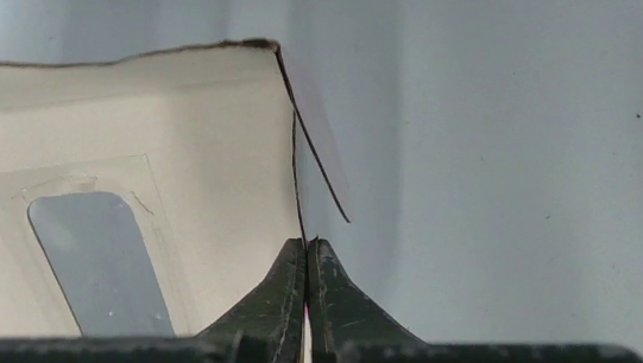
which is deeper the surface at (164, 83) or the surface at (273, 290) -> The surface at (164, 83) is farther.
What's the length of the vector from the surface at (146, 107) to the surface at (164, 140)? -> 0.5 in
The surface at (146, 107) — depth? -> Around 7.3 in.
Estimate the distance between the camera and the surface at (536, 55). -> 14.3 in or so.
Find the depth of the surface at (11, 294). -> Approximately 9.0 in.
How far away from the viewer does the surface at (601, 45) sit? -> About 14.0 in from the camera.
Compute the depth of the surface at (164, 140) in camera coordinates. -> Close to 7.6 in.
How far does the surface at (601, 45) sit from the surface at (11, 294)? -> Just about 15.3 in.
